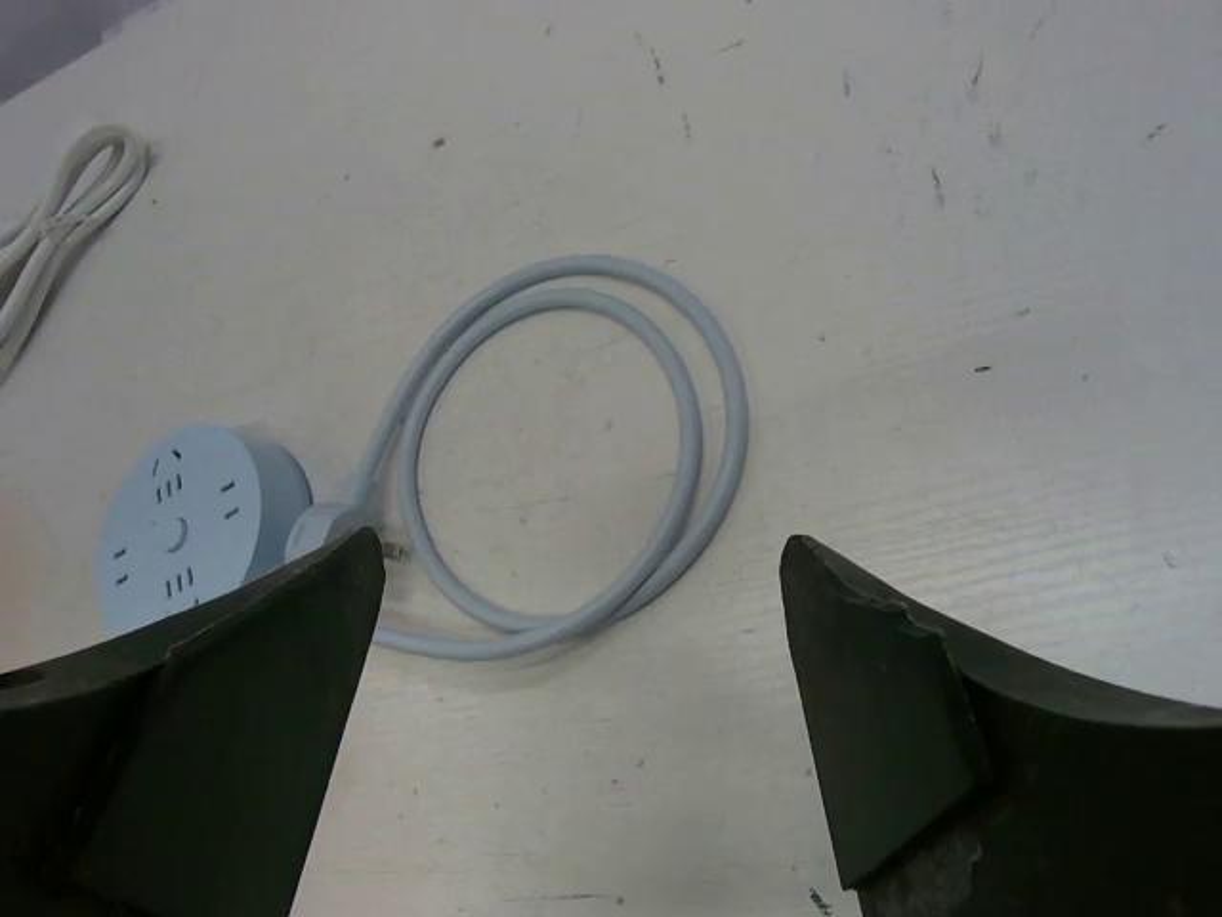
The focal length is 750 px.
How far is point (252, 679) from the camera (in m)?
0.098
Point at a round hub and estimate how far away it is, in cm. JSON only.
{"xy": [191, 516], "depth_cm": 31.4}
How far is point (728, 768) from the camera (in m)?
0.230
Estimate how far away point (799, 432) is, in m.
0.251
